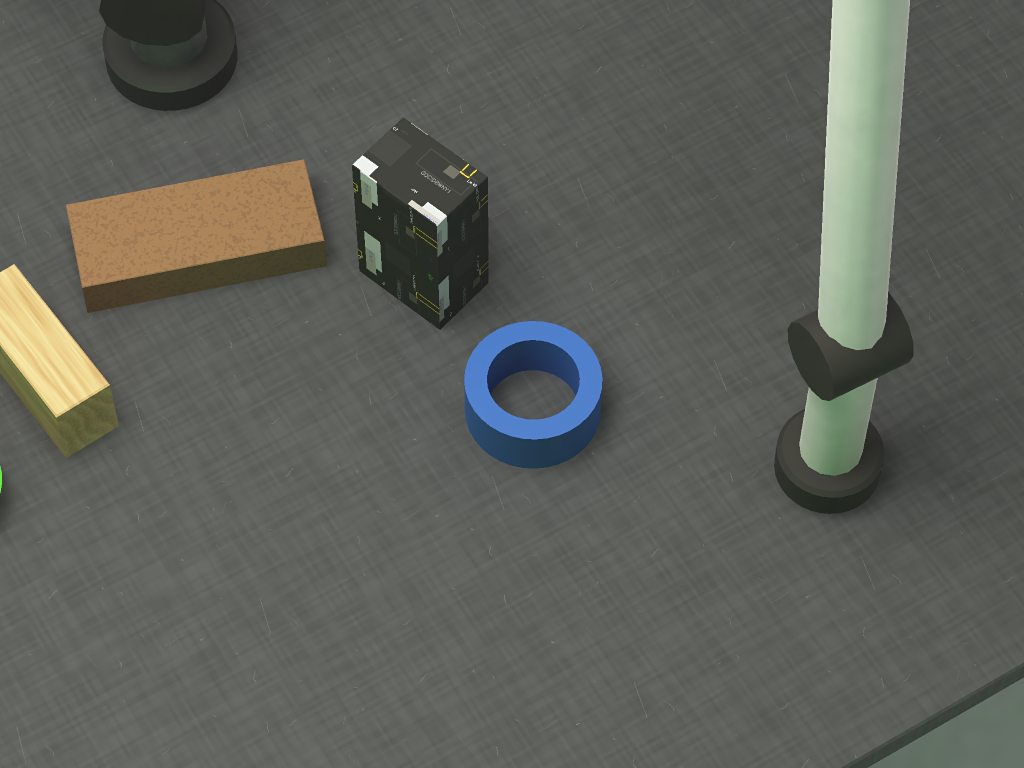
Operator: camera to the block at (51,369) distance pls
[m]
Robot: 2.50 m
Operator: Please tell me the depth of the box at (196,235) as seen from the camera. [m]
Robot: 2.60 m
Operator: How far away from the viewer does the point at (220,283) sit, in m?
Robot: 2.62 m
